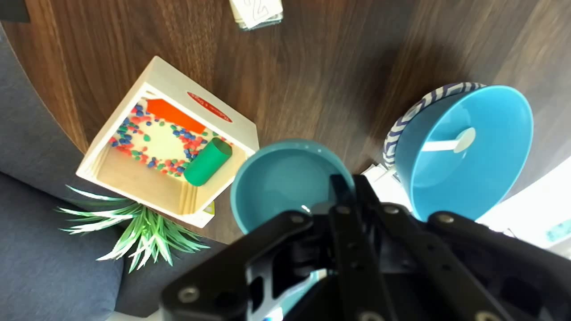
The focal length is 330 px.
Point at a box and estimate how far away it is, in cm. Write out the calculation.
Location: (116, 164)
Opposite edges: (137, 201), (210, 93)
Span in the image = sqrt((210 - 137)**2 + (201 - 93)**2) = 130 px
Actual span ~ 14.5 cm
Depth = focal length * actual span / span in the image = 330 * 14.5 / 130 = 36.8 cm
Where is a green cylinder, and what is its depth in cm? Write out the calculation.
Location: (213, 156)
Opposite edges: (198, 153), (216, 170)
Span in the image = sqrt((216 - 198)**2 + (170 - 153)**2) = 25 px
Actual span ~ 2.9 cm
Depth = focal length * actual span / span in the image = 330 * 2.9 / 25 = 38.3 cm
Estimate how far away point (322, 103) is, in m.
0.394
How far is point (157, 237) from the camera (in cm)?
112.8
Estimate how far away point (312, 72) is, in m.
0.366
